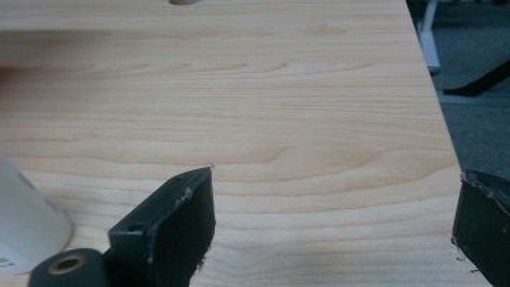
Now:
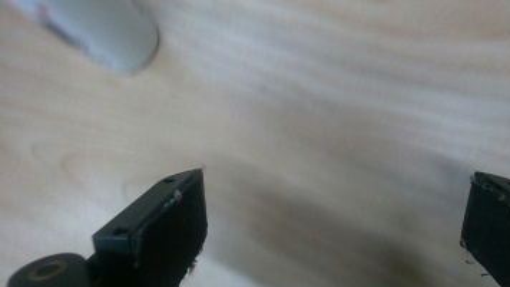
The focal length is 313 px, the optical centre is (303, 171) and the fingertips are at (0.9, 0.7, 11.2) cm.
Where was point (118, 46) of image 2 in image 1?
[28, 241]
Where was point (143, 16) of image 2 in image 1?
[59, 215]
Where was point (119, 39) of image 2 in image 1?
[30, 234]
